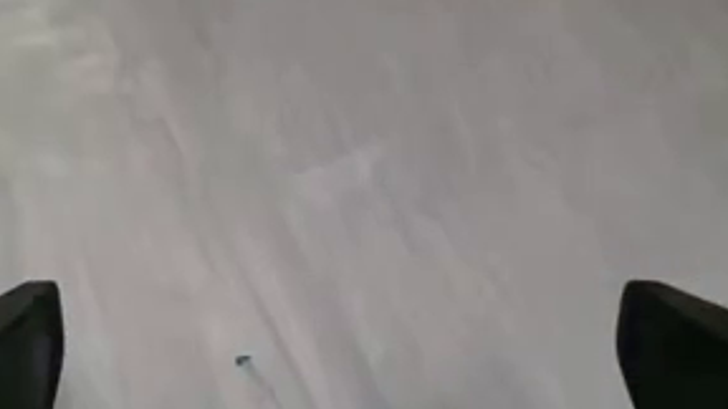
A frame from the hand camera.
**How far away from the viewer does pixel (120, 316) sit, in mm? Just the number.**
133

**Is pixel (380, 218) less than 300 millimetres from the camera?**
yes

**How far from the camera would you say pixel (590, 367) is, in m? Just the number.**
0.152

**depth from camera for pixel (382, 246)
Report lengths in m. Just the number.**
0.151

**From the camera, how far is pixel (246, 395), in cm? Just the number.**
13.3

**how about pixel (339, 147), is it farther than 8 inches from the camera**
no

